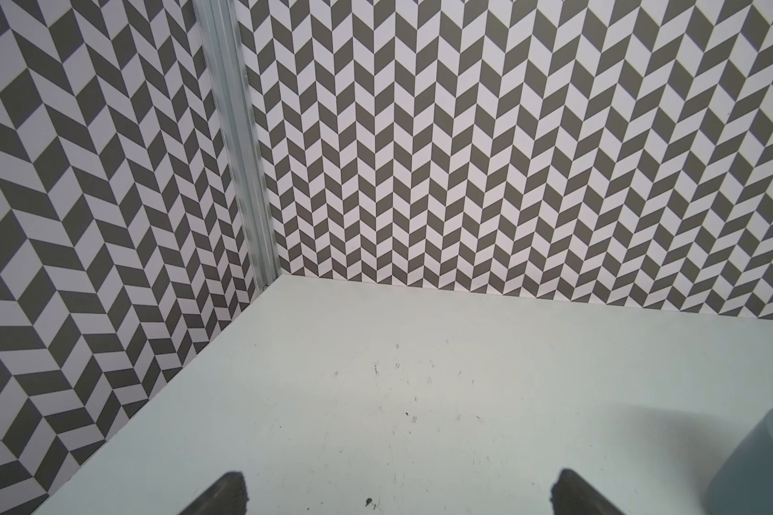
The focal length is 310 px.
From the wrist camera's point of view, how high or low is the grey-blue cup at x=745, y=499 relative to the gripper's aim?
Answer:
9.5cm down
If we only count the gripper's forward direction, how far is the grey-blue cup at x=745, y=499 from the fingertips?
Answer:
5.2cm
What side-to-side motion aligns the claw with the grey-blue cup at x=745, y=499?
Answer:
21.8cm to the right
